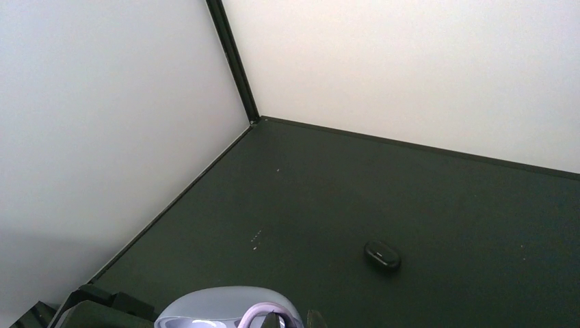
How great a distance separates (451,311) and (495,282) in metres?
0.087

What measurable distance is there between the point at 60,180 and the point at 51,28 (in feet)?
0.924

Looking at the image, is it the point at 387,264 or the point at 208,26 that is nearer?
the point at 387,264

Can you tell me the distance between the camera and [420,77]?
0.616 meters

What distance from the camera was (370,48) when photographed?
0.636 m

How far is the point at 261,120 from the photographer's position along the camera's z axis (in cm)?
95.2

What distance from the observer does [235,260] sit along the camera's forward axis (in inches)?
23.02

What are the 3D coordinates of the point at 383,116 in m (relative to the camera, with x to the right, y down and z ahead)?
(0.239, -0.120, 0.730)

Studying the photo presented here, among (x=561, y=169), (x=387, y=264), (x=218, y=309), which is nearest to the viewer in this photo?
(x=218, y=309)

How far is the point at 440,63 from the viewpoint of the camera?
578mm

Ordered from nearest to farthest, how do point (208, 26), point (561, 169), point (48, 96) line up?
point (48, 96) → point (561, 169) → point (208, 26)

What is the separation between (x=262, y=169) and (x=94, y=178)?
0.381 metres

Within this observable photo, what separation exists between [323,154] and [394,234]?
289 millimetres

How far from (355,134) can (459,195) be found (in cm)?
30.1

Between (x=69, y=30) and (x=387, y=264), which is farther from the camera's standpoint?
(x=69, y=30)

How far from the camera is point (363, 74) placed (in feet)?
2.252

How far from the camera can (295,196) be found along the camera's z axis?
678mm

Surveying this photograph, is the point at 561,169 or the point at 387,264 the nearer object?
the point at 387,264

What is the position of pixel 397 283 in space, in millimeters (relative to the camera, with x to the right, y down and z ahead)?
(182, 195, 485)

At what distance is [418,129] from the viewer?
2.296ft

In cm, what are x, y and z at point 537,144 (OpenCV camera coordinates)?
(49.3, -4.0, 57.4)

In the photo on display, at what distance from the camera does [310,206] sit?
25.41 inches

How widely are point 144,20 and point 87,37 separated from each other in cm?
13.2
